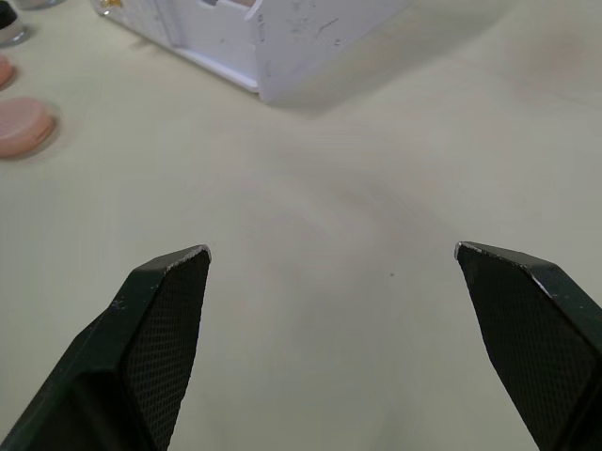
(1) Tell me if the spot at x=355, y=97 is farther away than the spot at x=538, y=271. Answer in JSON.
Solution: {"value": true}
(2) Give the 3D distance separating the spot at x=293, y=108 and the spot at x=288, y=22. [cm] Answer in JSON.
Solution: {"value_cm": 5.9}
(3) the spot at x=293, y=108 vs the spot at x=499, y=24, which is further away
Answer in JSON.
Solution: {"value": "spot at x=499, y=24"}
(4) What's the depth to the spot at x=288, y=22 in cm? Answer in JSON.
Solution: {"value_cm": 25.5}
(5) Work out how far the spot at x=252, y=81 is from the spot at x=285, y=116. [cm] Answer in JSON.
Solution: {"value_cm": 4.1}
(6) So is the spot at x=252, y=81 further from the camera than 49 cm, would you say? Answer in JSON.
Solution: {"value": false}
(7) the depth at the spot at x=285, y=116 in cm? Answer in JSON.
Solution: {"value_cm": 27.3}
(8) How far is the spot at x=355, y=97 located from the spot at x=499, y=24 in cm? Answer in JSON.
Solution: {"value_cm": 16.1}
